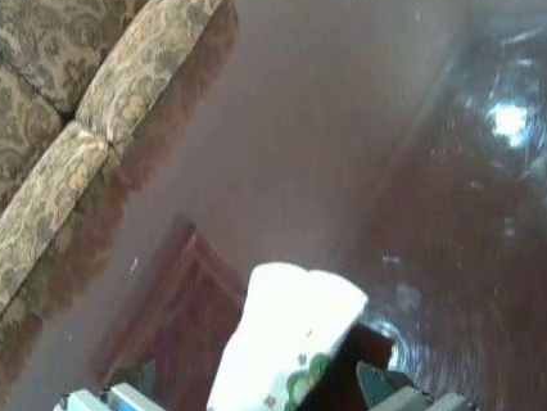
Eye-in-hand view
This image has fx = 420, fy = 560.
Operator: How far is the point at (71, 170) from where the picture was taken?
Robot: About 96.9 cm from the camera.
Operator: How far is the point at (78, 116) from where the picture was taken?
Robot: About 130.8 cm from the camera.
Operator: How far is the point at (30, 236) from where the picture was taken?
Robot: About 91.9 cm from the camera.
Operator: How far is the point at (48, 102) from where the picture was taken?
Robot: About 135.8 cm from the camera.
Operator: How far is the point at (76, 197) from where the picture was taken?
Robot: About 92.3 cm from the camera.
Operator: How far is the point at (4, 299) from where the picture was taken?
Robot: About 87.4 cm from the camera.
